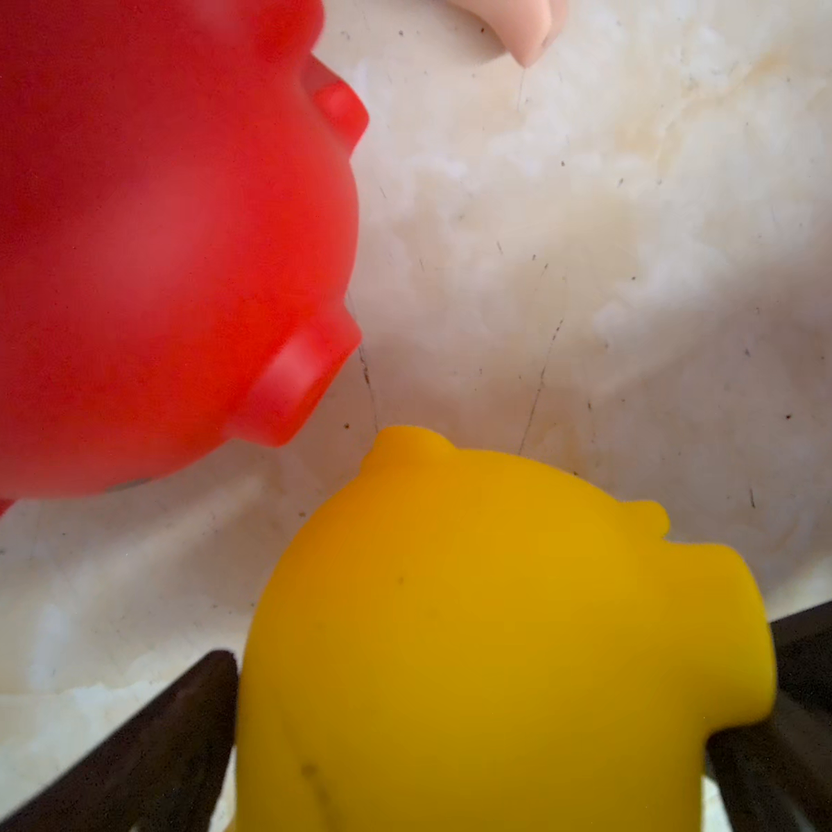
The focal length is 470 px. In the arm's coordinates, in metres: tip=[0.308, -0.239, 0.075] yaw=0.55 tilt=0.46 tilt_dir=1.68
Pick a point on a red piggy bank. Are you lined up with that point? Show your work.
Red piggy bank: at (78, 200)
Going straight down, the gripper lands at: (425, 560)
Error right in the picture ≈ -0.050 m
Error up in the picture ≈ 0.075 m
Picture right, in the arm's axes = (cos(yaw), sin(yaw)) = (cos(0.55), sin(0.55)) = (0.853, 0.523)
Picture up, in the arm's axes = (-sin(yaw), cos(yaw)) = (-0.523, 0.853)
Move = error right × picture right + error up × picture up = -0.050 × (0.853, 0.523) + 0.075 × (-0.523, 0.853) = (-0.082, 0.038) m
Target = tip + move = (0.308, -0.239) + (-0.082, 0.038) = (0.226, -0.201) m
Length of the move = √((-0.082)² + 0.038²) = 0.090 m
Lined up (within 0.02 m)? 0.090 ≥ 0.02, so no
